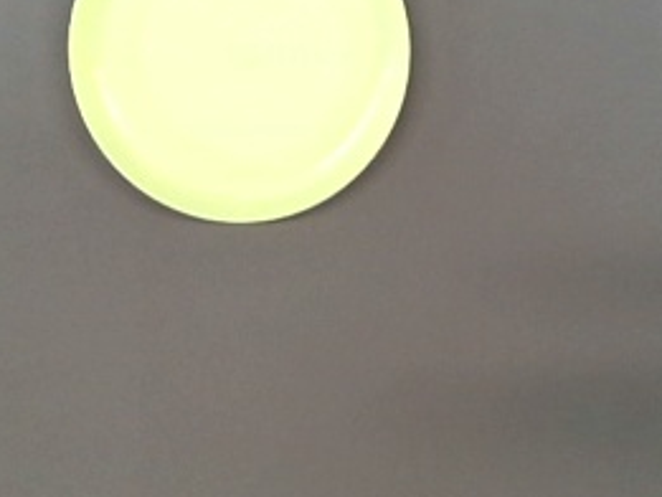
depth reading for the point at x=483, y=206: 56.2 centimetres
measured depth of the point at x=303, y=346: 57.5 centimetres
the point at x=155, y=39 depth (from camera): 53.3 centimetres
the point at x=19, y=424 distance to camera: 57.9 centimetres
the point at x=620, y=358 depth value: 58.1 centimetres
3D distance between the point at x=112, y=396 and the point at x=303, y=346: 11.7 centimetres
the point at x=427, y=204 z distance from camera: 56.1 centimetres
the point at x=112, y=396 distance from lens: 57.7 centimetres
